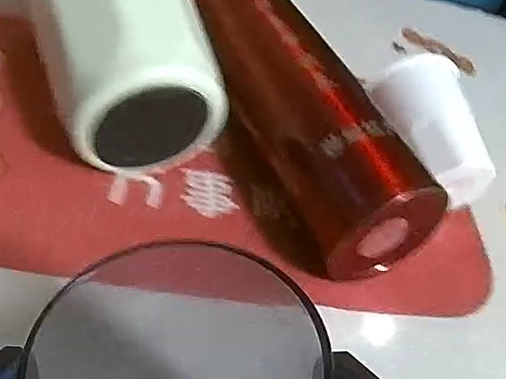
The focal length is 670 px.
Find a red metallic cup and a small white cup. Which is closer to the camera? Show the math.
Red metallic cup: at (356, 184), depth ≈ 27.2 cm
Small white cup: at (420, 99), depth ≈ 32.4 cm
Comparison: 27.2 < 32.4
Closer: red metallic cup
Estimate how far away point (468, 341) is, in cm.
29.3
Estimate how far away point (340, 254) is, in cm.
27.9
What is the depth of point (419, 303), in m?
0.302
